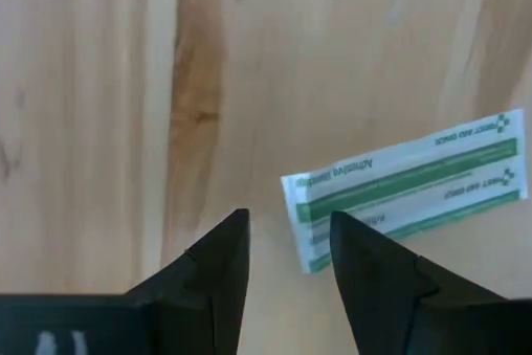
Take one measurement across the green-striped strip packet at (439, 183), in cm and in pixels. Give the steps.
Actual span ≈ 8.7 cm
Edges: (291, 226), (526, 158)
Span in pixels = √((526 - 291)² + (226 - 158)²) = 245 px
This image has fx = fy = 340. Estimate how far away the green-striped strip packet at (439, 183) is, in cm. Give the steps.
Distance = focal length × actual span / span in pixels = 340 × 8.7 / 245 = 12.1 cm
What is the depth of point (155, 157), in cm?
10.6
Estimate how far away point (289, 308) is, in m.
0.124
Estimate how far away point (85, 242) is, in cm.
11.0
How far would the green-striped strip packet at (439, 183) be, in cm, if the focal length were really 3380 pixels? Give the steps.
Distance = focal length × actual span / span in pixels = 3380 × 8.7 / 245 = 120.0 cm
